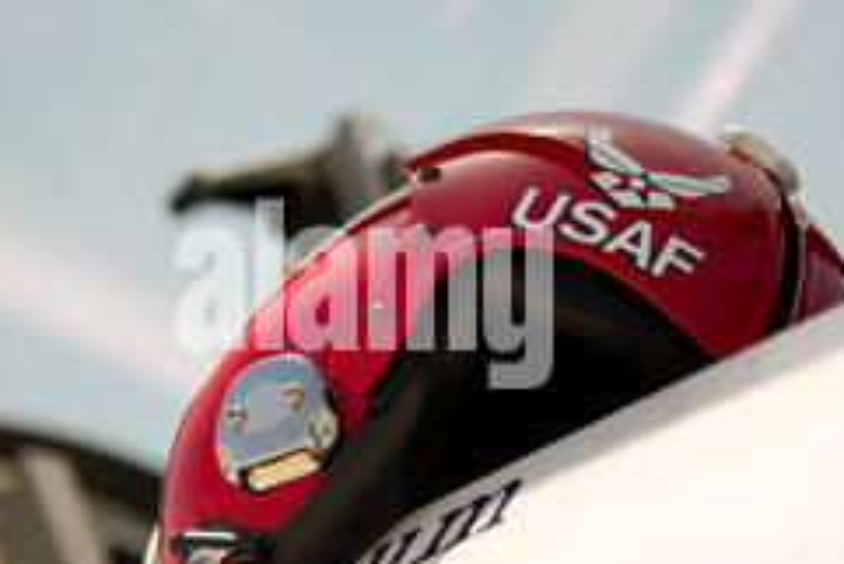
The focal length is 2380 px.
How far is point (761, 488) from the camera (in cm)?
65.3
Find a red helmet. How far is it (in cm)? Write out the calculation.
Pixel: (460, 387)
Edges: (145, 562), (775, 155)
Size in pixels = √((775 − 145)² + (562 − 155)²) = 750 px
Physical size ≈ 28.0 cm
Depth = focal length × physical size / size in pixels = 2380 × 28.0 / 750 = 88.9 cm
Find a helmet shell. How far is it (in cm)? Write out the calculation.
Pixel: (492, 204)
Edges: (190, 401), (765, 176)
Size in pixels = √((765 − 190)² + (401 − 176)²) = 617 px
Physical size ≈ 23.5 cm
Depth = focal length × physical size / size in pixels = 2380 × 23.5 / 617 = 90.6 cm
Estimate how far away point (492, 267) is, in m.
0.874
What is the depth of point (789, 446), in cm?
65.9
